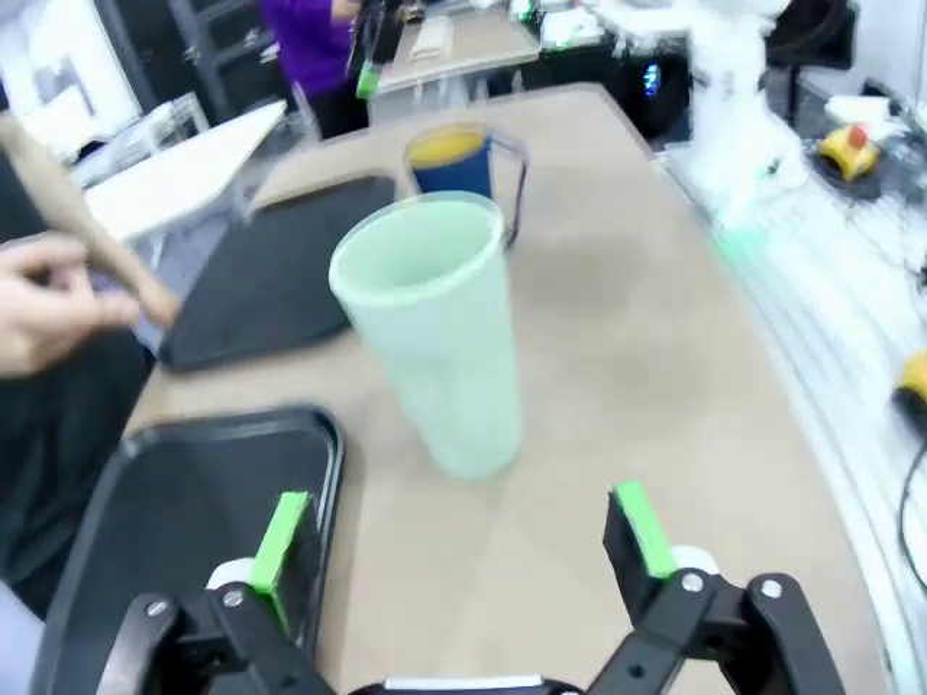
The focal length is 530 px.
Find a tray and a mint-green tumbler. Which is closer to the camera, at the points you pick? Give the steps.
Tray: at (184, 498), depth ~ 37.3 cm
Mint-green tumbler: at (452, 384), depth ~ 27.4 cm
Compare the depths: 27.4 < 37.3
Closer: mint-green tumbler
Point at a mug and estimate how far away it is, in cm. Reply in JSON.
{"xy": [461, 167], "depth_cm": 42.5}
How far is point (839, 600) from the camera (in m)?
0.216
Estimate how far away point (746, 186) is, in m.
0.701
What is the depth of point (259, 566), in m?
0.100
